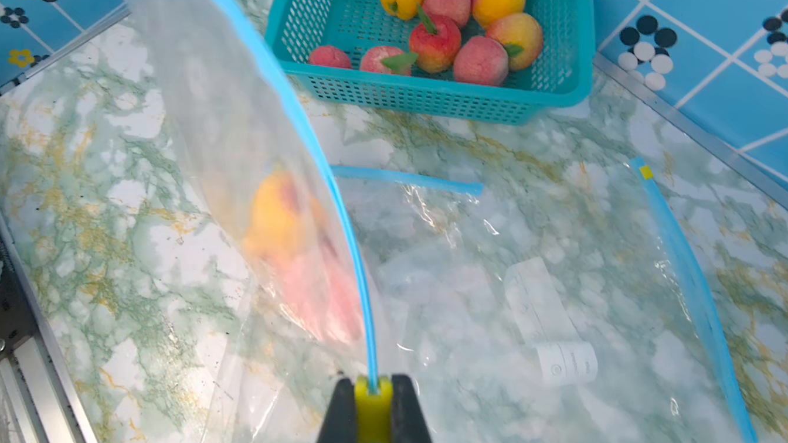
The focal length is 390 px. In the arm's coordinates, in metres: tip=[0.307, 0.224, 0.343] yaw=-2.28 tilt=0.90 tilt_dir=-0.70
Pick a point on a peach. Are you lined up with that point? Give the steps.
Peach: at (481, 61)
Going straight down, the gripper lands at: (359, 379)
Error right in the image ≈ 0.137 m
Error up in the image ≈ 0.310 m
Image right, in the arm's axes = (cos(yaw), sin(yaw)) = (cos(-2.28), sin(-2.28)) = (-0.651, -0.759)
Image up, in the arm's axes = (-sin(yaw), cos(yaw)) = (0.759, -0.651)
Move = error right * image right + error up * image up = 0.137 * (-0.651, -0.759) + 0.310 * (0.759, -0.651) = (0.146, -0.306) m
Goal = tip + move = (0.307, 0.224) + (0.146, -0.306) = (0.453, -0.082) m
Distance to move = sqrt(0.146^2 + (-0.306)^2) = 0.339 m
Lined up (within 0.02 m)? 0.339 >= 0.02, so no
